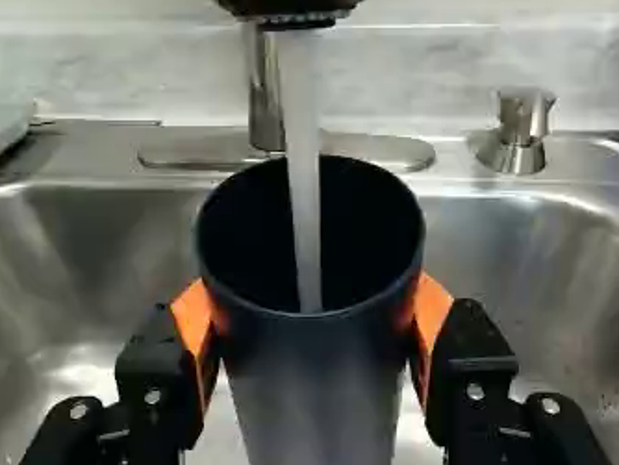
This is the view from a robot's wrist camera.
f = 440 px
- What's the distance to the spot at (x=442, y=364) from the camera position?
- 5.3 inches
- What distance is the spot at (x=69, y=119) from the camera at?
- 17.9 inches
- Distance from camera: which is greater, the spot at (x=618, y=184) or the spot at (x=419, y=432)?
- The spot at (x=419, y=432)
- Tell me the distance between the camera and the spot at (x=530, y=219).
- 13.1 inches
